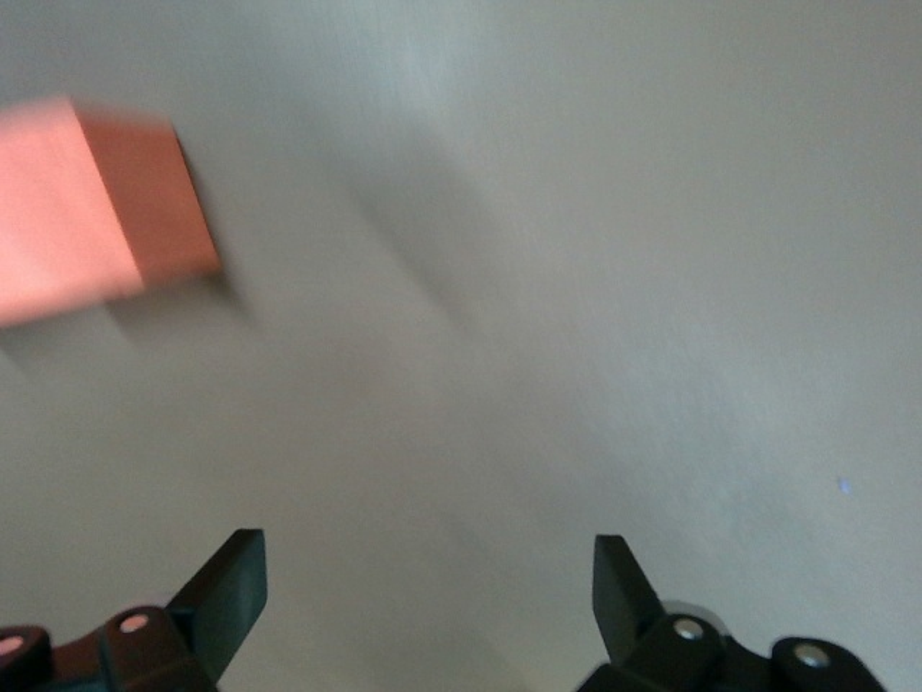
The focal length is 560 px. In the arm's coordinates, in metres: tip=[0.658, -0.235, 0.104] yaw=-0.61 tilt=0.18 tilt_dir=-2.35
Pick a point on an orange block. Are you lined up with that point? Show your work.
Orange block: at (101, 212)
Spot straight below the gripper: (450, 422)
Error right in the image ~ -0.114 m
Error up in the image ~ 0.102 m
Image right, in the arm's axes = (cos(yaw), sin(yaw)) = (cos(-0.61), sin(-0.61)) = (0.820, -0.573)
Image up, in the arm's axes = (-sin(yaw), cos(yaw)) = (0.573, 0.820)
Move = error right * image right + error up * image up = -0.114 * (0.820, -0.573) + 0.102 * (0.573, 0.820) = (-0.035, 0.149) m
Goal = tip + move = (0.658, -0.235) + (-0.035, 0.149) = (0.623, -0.086) m
Distance to move = sqrt((-0.035)**2 + 0.149**2) = 0.153 m
Lined up (within 0.02 m)? 0.153 >= 0.02, so no
